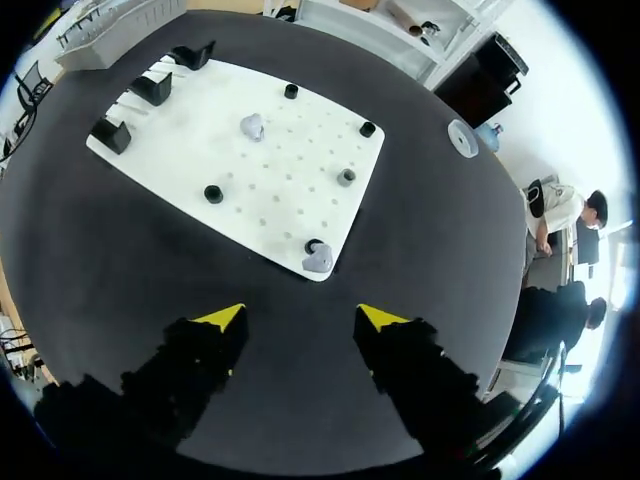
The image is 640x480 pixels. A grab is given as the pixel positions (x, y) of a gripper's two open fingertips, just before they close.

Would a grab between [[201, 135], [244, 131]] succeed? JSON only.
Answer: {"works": false, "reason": "finger_hits_object"}

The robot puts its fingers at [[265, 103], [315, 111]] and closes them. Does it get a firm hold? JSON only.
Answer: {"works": false, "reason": "misses"}

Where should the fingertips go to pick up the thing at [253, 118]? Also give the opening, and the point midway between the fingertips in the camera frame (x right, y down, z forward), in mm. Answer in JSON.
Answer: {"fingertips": [[228, 142], [274, 139]], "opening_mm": 36, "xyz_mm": [-43, -71, 148]}

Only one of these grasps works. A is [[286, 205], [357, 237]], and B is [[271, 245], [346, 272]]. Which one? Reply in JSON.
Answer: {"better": "B", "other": "misses"}

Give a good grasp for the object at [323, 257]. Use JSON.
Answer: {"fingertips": [[289, 245], [333, 275]]}

